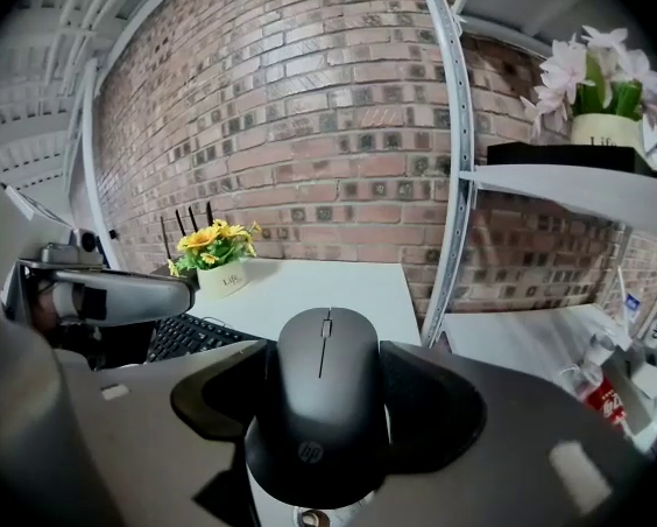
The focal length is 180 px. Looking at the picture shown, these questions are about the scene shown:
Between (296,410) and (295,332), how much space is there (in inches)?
1.62

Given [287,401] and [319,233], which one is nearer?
[287,401]

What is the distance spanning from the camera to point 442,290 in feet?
1.40

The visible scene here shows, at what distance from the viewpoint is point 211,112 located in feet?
1.32

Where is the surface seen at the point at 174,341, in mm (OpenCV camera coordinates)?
(-266, 138, 232)

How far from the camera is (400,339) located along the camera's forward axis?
0.26 meters

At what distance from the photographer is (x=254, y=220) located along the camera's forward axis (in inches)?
21.36

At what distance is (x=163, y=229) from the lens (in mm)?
500

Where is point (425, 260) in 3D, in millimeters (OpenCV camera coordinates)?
(277, -7, 467)

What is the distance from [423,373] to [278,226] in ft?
1.75

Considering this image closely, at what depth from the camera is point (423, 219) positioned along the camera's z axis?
421 millimetres

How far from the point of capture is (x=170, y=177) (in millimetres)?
550

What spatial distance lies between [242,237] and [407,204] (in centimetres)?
42.3

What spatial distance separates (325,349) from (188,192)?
2.645 ft

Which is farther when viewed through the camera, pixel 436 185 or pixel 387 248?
pixel 387 248

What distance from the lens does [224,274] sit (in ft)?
1.26

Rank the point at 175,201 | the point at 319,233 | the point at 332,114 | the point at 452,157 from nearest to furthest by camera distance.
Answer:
the point at 452,157 → the point at 332,114 → the point at 319,233 → the point at 175,201

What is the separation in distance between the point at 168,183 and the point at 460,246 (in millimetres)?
1090

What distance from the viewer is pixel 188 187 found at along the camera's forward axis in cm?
54.9

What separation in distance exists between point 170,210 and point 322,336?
3.107ft

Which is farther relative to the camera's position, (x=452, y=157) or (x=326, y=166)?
(x=326, y=166)

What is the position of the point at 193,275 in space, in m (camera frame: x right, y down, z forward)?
(-0.369, 0.037, 0.411)

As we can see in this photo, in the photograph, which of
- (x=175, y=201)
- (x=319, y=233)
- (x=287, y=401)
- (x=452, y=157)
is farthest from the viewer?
(x=175, y=201)
